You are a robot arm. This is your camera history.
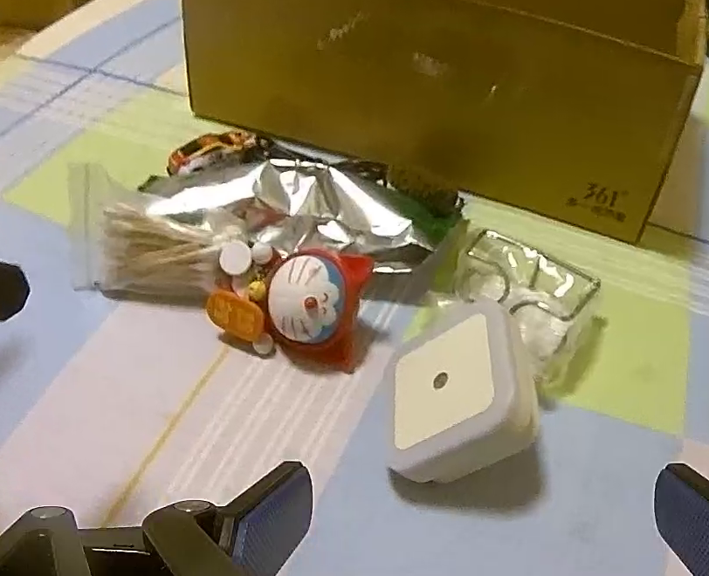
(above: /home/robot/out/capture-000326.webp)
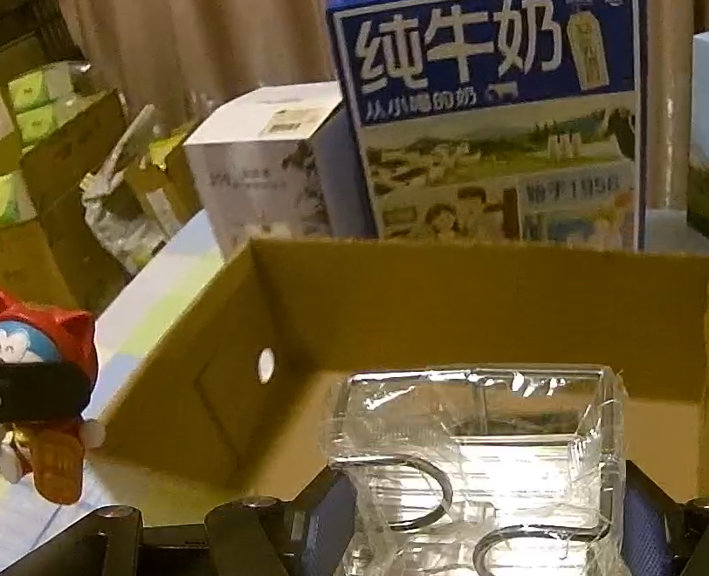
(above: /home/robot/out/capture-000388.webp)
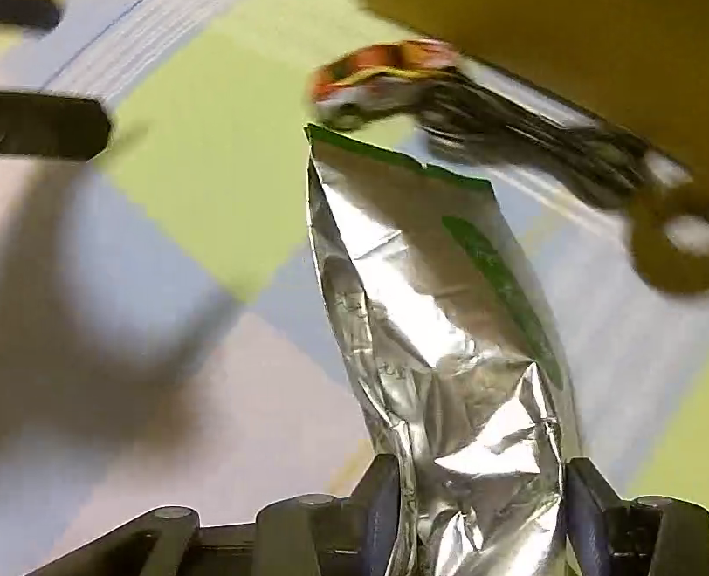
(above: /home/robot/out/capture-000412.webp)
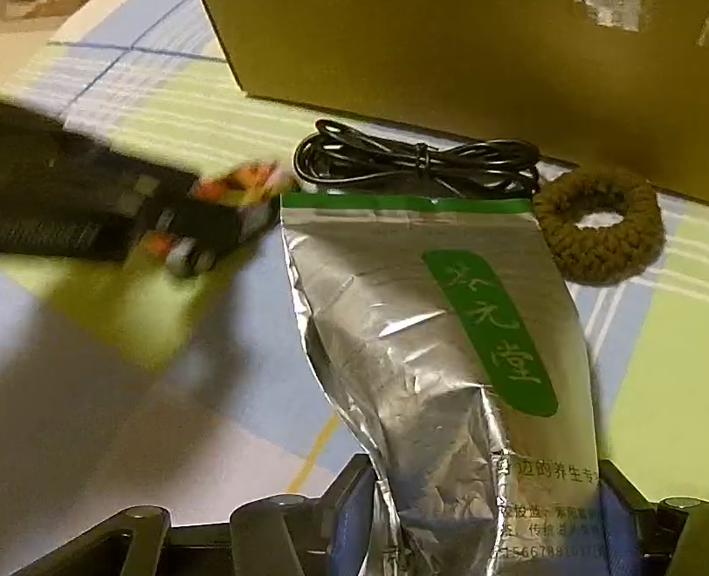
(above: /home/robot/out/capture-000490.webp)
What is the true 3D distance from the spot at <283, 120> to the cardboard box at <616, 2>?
17.6 centimeters.
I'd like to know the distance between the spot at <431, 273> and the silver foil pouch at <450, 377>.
3.2 centimeters.
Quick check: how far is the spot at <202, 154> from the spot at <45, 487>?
16.9 centimeters.
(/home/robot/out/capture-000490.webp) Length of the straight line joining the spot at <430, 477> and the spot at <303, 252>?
6.6 centimeters.
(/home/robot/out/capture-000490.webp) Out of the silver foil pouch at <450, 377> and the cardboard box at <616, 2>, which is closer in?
The silver foil pouch.
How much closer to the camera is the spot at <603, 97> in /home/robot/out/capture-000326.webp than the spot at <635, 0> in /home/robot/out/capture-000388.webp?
6.8 centimeters.
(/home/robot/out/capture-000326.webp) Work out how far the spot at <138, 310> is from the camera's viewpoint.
33.4 centimeters.
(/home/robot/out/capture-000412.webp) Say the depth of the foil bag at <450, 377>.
12.5 centimeters.
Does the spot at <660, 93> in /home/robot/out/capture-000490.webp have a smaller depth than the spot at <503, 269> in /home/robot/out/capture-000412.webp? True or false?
False.
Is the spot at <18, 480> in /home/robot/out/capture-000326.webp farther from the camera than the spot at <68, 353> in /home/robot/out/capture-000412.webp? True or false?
True.
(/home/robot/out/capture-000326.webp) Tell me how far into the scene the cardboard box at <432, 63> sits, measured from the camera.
36.3 centimeters.
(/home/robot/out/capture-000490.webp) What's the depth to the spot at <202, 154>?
30.8 centimeters.
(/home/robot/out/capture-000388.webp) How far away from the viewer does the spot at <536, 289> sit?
41.0 centimeters.
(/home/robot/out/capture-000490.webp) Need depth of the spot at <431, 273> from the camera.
14.6 centimeters.
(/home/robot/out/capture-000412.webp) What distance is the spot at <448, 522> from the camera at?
11.4 centimeters.
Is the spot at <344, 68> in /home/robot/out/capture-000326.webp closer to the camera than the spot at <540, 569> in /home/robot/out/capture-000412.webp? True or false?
False.
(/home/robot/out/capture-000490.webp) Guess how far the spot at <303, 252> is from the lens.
15.9 centimeters.
